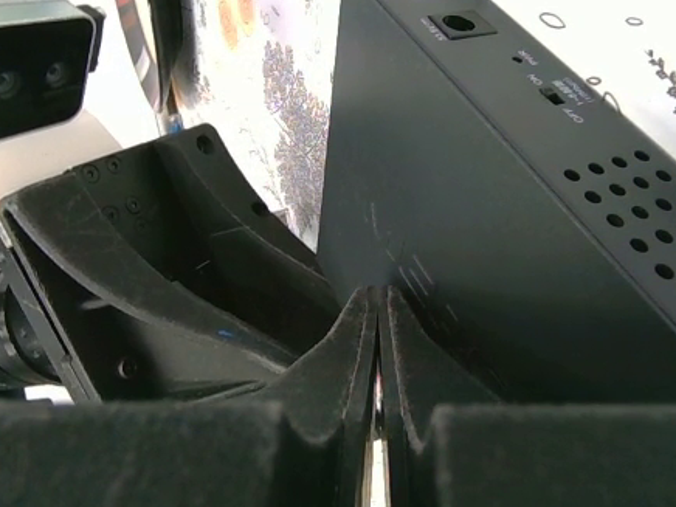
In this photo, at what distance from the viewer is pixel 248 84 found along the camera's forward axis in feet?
1.048

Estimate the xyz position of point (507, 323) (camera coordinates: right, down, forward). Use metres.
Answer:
(0.030, 0.012, 0.107)

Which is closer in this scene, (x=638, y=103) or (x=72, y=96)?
(x=638, y=103)

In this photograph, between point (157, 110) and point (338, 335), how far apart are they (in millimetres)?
444

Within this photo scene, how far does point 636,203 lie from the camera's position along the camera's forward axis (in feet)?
0.285

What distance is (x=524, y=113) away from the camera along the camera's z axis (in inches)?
3.91

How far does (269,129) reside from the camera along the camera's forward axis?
1.005ft

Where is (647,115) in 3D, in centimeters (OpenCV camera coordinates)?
(5.1, -2.3, 9.6)

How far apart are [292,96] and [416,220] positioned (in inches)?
5.83

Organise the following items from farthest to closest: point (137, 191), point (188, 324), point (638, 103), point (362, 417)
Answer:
point (137, 191), point (188, 324), point (638, 103), point (362, 417)

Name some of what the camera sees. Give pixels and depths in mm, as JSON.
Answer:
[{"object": "round socket", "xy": [456, 24], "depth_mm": 120}, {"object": "flat matte-black rectangular switch", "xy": [510, 261], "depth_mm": 101}]

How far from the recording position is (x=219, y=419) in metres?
0.035

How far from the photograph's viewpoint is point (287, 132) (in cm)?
28.0

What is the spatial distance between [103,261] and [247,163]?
0.197 metres

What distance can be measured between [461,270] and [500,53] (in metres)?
0.042

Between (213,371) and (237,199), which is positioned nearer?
(213,371)

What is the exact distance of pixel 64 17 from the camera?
0.641ft

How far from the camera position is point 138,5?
526 millimetres
